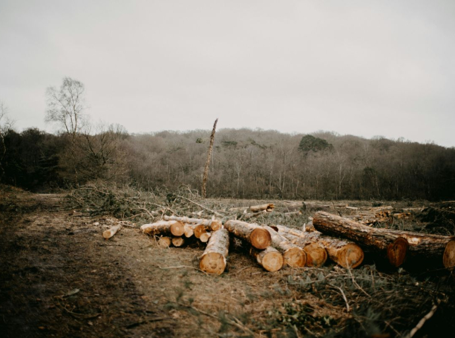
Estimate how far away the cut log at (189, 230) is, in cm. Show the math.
Endpoints: (187, 223), (187, 237)
Physical size ≈ 34.1 cm
Size in the image = 237 − 223 = 14 px
Focal length ≈ 210 px
Distance = focal length × physical size / size in the image = 210 × 34.1 / 14 = 511.5 cm
